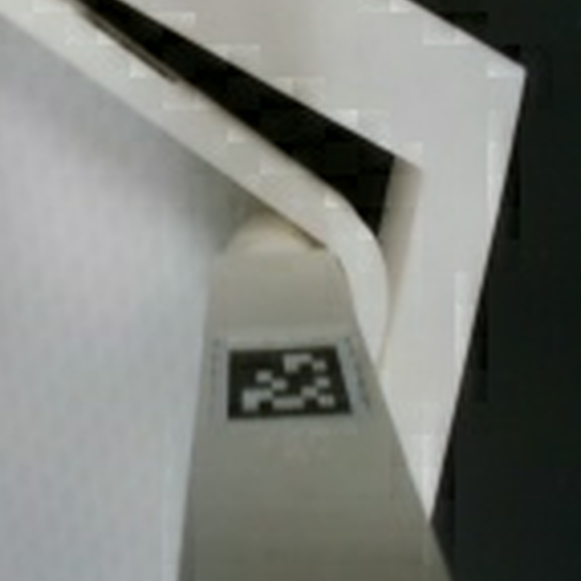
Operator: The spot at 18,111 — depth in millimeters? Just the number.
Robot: 183
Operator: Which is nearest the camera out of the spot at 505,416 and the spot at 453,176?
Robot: spot at 453,176
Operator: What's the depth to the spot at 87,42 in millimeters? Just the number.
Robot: 157
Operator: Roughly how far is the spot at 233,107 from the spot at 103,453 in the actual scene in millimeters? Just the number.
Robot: 72
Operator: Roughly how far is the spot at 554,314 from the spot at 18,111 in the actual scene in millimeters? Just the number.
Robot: 165
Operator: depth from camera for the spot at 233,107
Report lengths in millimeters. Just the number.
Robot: 185
